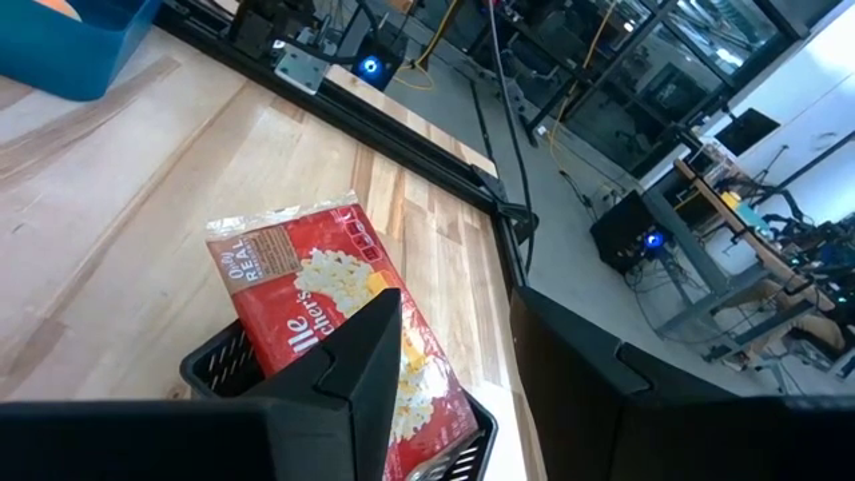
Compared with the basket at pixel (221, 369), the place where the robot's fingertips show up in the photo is higher.
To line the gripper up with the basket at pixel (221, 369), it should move 4.4 inches left and 3.1 inches down.
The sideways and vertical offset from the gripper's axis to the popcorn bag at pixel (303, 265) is 3.1 inches left and 1.6 inches down.
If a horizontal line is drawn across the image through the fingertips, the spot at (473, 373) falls below it.
